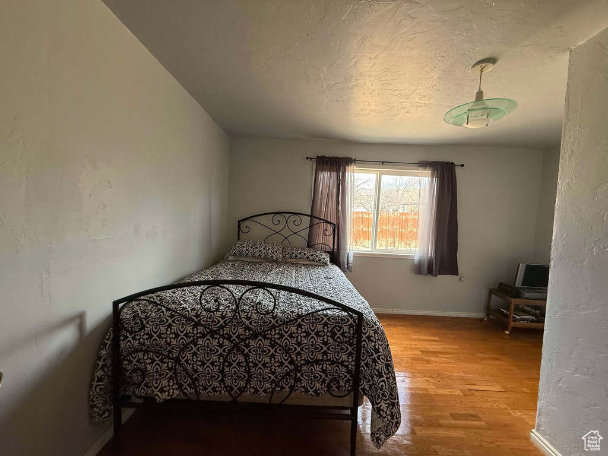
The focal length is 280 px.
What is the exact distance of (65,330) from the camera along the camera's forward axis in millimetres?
1234

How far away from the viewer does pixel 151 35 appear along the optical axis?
5.19 ft

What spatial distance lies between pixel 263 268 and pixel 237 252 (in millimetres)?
594

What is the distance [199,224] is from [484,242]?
3.66 metres

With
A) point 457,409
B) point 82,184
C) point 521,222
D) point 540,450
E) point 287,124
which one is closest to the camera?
point 82,184

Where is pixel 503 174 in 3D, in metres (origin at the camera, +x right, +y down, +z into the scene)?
(2.69, -0.72, 3.74)

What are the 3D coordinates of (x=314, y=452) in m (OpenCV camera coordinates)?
(0.06, 1.25, 1.55)

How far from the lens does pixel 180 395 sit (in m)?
1.51

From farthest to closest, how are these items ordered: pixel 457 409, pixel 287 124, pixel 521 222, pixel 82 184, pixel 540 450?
pixel 521 222 > pixel 287 124 > pixel 457 409 > pixel 540 450 > pixel 82 184

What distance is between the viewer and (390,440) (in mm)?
1651

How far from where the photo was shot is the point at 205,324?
57.7 inches

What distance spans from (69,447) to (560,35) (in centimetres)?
315

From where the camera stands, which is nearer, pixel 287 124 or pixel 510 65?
pixel 510 65

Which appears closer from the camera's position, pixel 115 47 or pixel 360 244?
pixel 115 47

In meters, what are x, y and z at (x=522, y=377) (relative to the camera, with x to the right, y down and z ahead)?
(1.90, 1.29, 2.41)

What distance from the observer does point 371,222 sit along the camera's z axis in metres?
3.84

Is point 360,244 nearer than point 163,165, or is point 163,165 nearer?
point 163,165

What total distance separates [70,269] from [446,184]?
152 inches

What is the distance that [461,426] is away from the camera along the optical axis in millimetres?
1788

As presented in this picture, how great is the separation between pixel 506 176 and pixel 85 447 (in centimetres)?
483

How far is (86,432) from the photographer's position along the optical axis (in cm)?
140

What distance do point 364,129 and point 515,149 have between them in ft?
7.34

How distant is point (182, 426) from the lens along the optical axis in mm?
1692
